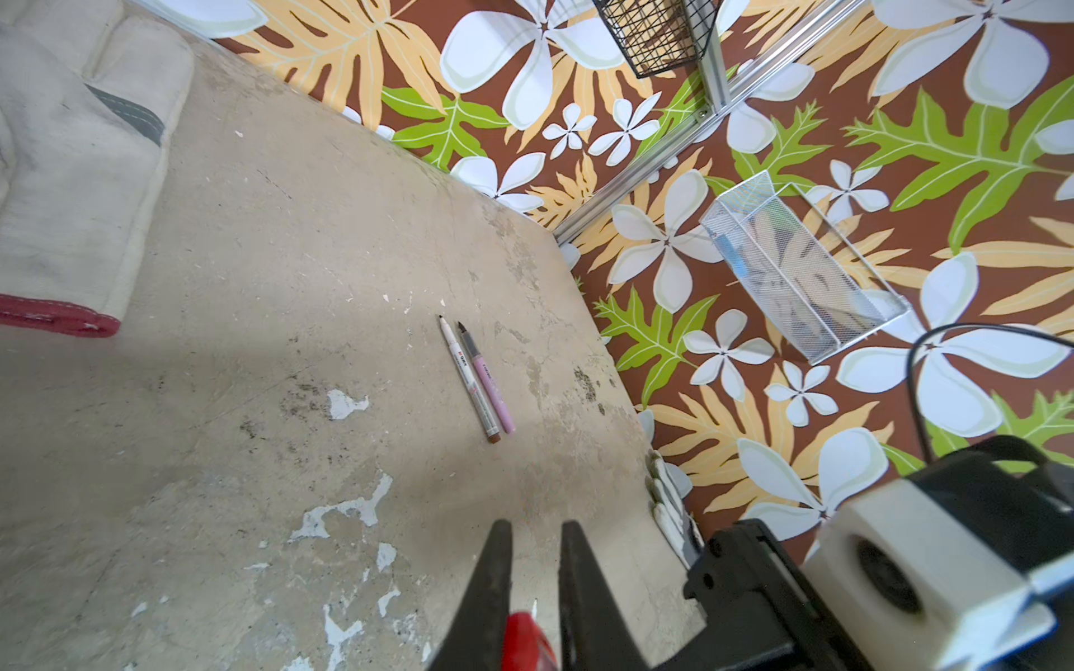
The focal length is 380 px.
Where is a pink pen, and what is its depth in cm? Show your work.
Pixel: (467, 341)
Edge pixels: (459, 322), (511, 432)
Apparent size = √((511 - 459)² + (432 - 322)²) = 122 px
Actual size ≈ 12.1 cm
Distance from the camera = focal length × actual size / apparent size = 380 × 12.1 / 122 = 37.7 cm
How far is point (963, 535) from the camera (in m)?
0.095
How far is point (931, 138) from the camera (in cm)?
55.2
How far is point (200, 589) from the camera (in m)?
0.171
